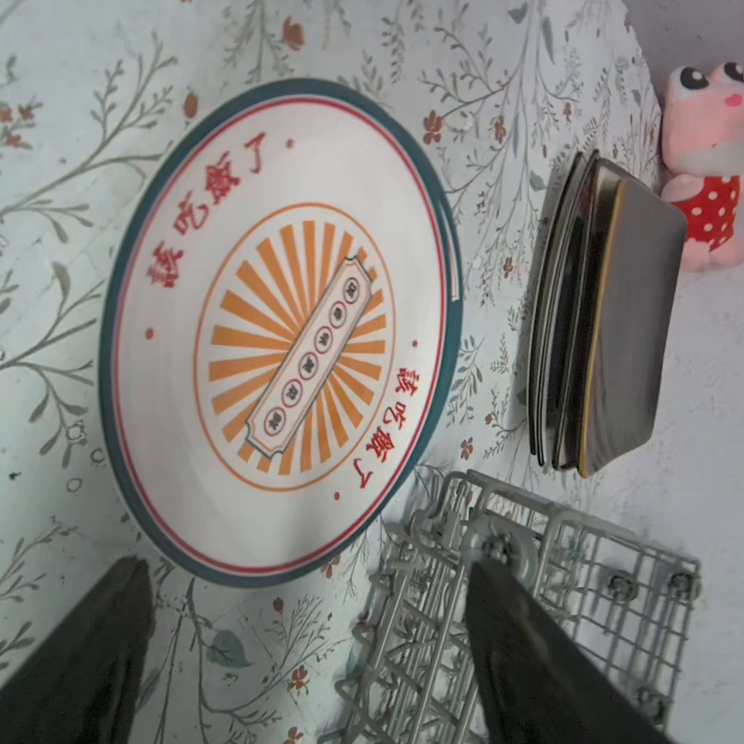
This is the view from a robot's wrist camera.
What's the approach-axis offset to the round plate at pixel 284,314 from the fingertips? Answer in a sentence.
For the fingertips to be even with the round plate at pixel 284,314, the arm must advance 4.3 inches.

